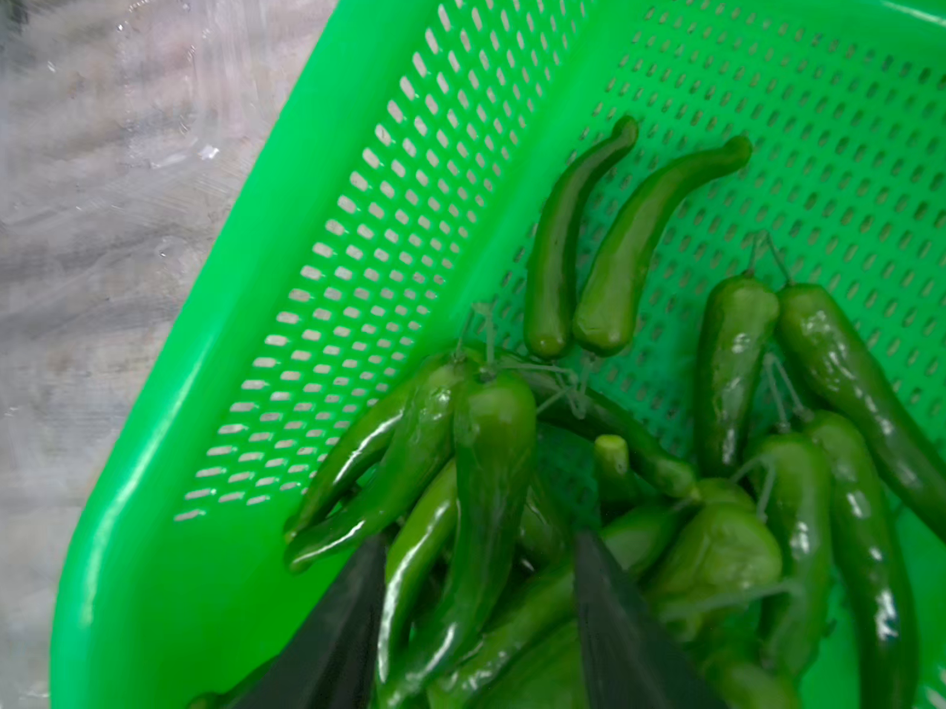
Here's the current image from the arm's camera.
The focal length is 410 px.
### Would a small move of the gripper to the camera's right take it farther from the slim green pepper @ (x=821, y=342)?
no

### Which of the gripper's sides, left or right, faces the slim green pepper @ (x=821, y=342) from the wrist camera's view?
right

